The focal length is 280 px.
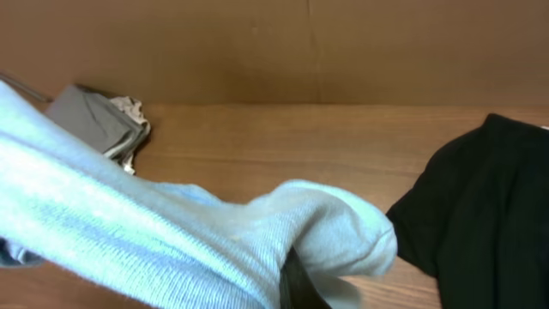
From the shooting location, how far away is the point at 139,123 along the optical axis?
707 mm

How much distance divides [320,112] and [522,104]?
409mm

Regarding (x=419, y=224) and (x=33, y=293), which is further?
(x=33, y=293)

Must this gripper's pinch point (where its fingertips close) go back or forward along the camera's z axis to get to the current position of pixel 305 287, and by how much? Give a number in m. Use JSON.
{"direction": "back", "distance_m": 0.034}

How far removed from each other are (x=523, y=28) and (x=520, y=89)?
15.6cm

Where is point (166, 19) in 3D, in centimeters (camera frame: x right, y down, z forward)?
(-19.1, -24.3, 50.2)

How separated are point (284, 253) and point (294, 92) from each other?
593mm

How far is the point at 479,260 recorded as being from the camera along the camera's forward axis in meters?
0.441

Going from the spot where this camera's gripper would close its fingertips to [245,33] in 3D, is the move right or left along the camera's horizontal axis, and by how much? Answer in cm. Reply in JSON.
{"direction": "left", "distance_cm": 4.8}

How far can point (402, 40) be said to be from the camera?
1.554 feet

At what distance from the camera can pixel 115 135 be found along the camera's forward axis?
2.160 feet

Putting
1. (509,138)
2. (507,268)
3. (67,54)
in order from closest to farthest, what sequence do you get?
(507,268) < (509,138) < (67,54)

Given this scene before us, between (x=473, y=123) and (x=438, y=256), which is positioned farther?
(x=473, y=123)

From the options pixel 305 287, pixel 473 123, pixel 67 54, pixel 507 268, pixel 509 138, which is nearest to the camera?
pixel 305 287

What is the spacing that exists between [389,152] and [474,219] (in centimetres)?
18.7

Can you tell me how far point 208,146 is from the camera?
2.248 feet

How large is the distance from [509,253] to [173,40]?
695 mm

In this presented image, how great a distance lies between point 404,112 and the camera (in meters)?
0.613

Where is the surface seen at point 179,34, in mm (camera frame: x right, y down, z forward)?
(-178, -228, 533)

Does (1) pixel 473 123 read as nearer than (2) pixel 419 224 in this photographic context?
No

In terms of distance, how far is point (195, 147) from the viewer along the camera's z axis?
0.694m

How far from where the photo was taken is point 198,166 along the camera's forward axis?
66.4 cm

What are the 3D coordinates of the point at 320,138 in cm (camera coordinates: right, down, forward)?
(10.9, -3.3, 62.8)

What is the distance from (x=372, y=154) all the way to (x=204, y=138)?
1.312 ft

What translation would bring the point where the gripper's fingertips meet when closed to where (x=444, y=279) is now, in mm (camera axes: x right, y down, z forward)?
(276, 166, 344)

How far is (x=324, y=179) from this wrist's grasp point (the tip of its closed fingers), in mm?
499

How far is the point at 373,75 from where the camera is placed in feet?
1.829
